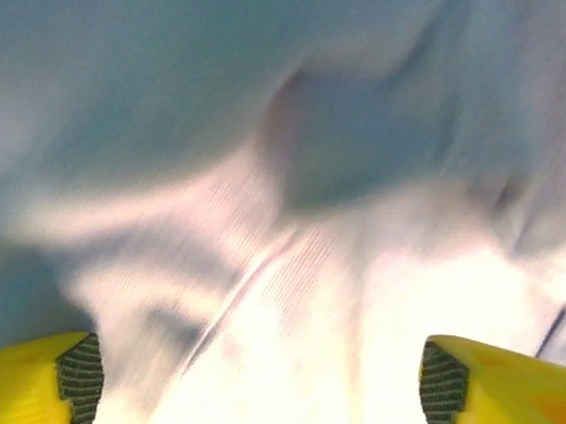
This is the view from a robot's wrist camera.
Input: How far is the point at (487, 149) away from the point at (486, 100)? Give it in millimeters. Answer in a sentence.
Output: The point at (486, 100) lies at a distance from the point at (487, 149) of about 11 millimeters.
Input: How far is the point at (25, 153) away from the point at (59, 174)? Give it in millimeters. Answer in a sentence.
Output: The point at (59, 174) lies at a distance from the point at (25, 153) of about 6 millimeters.
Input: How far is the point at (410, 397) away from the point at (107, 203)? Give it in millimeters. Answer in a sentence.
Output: The point at (107, 203) lies at a distance from the point at (410, 397) of about 102 millimeters.
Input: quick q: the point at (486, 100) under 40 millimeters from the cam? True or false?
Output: False.
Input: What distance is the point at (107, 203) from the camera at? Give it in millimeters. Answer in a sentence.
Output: The point at (107, 203) appears at a camera distance of 83 millimeters.
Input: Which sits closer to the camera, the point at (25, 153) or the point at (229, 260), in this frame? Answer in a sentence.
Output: Depth-wise, of the point at (25, 153) and the point at (229, 260), the nearer is the point at (25, 153).
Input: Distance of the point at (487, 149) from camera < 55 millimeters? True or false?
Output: False.
